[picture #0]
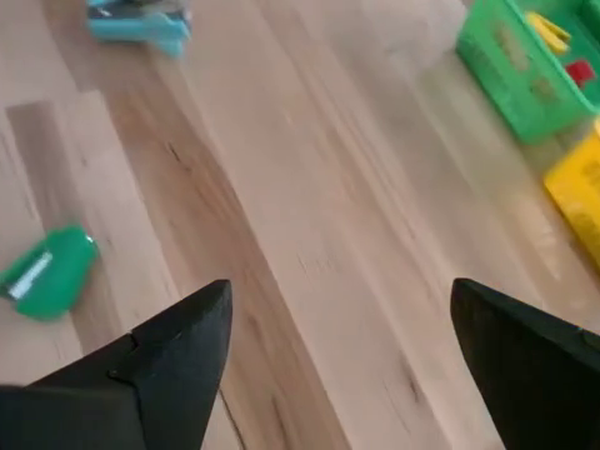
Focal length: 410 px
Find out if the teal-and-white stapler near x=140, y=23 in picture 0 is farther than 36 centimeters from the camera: No
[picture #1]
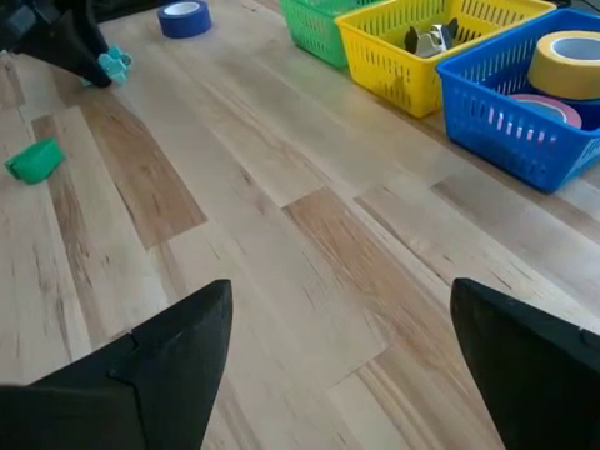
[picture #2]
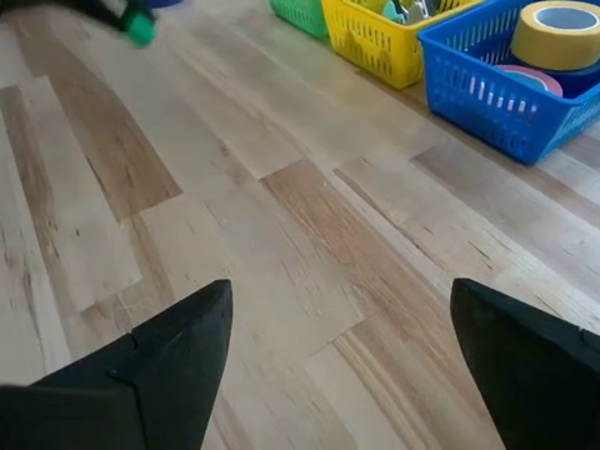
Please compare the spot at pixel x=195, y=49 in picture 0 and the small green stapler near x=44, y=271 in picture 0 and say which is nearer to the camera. That's the small green stapler near x=44, y=271 in picture 0.
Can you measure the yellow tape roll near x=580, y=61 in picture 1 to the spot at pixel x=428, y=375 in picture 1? It comes to 23.9 centimeters.
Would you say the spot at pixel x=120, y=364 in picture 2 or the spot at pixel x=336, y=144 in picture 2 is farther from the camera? The spot at pixel x=336, y=144 in picture 2 lies farther out.
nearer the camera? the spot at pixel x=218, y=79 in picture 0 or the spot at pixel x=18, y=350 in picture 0 Closer: the spot at pixel x=18, y=350 in picture 0
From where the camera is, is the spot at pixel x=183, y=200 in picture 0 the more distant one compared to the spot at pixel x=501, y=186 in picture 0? No
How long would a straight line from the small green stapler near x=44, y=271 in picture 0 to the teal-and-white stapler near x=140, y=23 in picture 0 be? ~14.0 centimeters
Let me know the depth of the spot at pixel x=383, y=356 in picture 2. Somewhere near 18.1 centimeters.
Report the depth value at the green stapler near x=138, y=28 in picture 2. 29.8 centimeters.
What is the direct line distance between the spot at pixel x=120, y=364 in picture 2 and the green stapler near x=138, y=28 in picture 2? The distance is about 30.2 centimeters.
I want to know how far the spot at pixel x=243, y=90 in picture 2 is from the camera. About 34.0 centimeters.
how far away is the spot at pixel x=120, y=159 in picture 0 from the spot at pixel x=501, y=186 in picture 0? Approximately 22.3 centimeters.
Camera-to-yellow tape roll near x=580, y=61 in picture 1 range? I'd estimate 26.8 centimeters.
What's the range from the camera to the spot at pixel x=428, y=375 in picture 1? About 18.5 centimeters.
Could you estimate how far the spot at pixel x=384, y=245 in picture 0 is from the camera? Close to 21.9 centimeters.
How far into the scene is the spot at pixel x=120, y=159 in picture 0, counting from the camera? The camera is 20.5 centimeters from the spot at pixel x=120, y=159 in picture 0.
